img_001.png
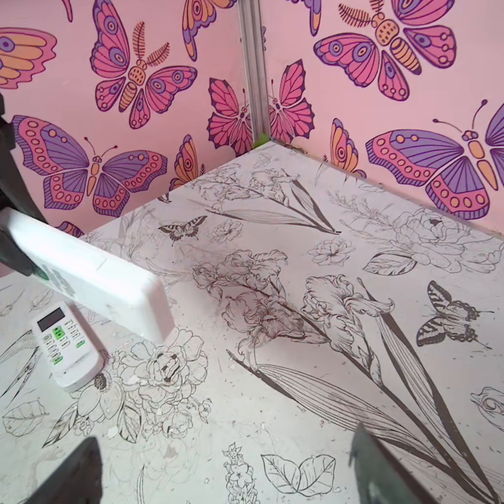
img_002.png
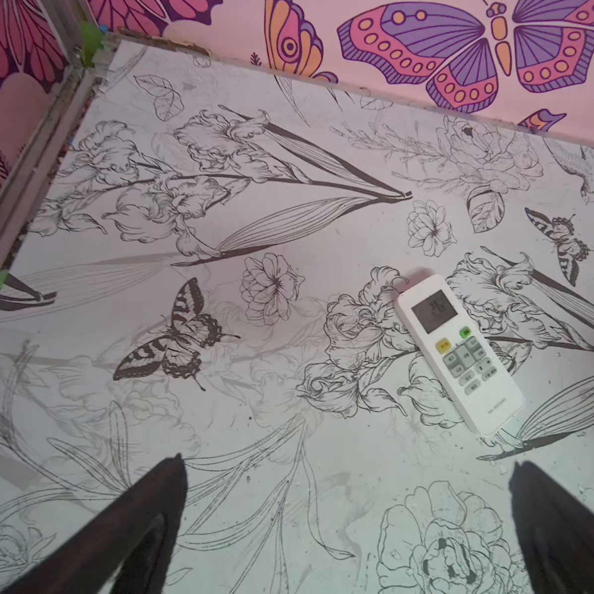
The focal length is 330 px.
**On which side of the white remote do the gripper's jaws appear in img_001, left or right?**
right

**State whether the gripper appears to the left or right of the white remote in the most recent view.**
left

